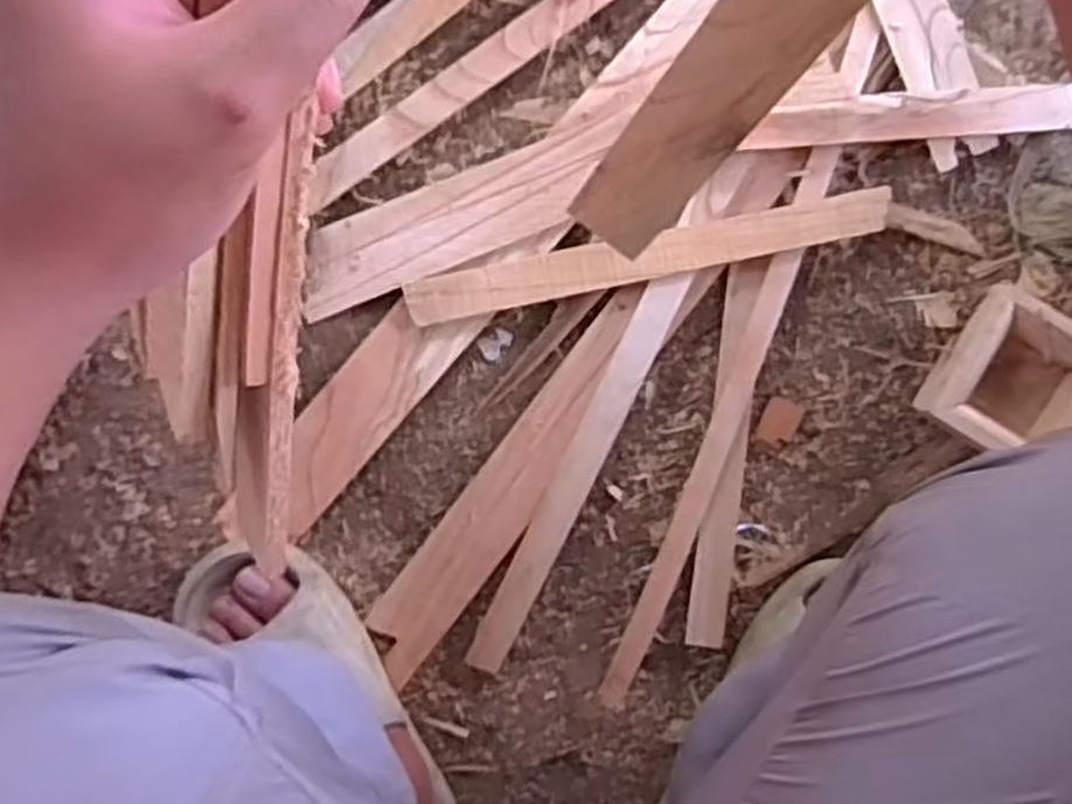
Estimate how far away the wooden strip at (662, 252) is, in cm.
70.6
